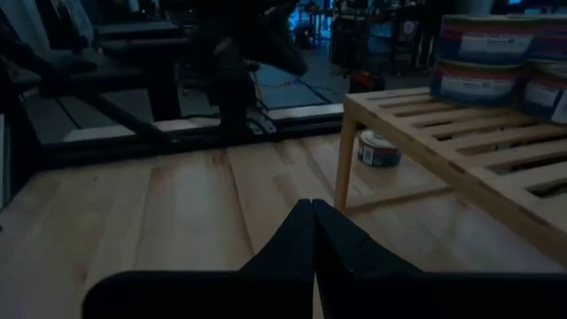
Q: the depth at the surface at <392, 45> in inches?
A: 156.6
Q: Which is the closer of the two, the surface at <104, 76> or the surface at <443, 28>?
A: surface at <443, 28>
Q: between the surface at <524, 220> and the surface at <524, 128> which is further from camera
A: surface at <524, 128>
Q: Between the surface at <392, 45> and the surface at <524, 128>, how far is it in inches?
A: 167.0
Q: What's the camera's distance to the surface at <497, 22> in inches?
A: 10.4
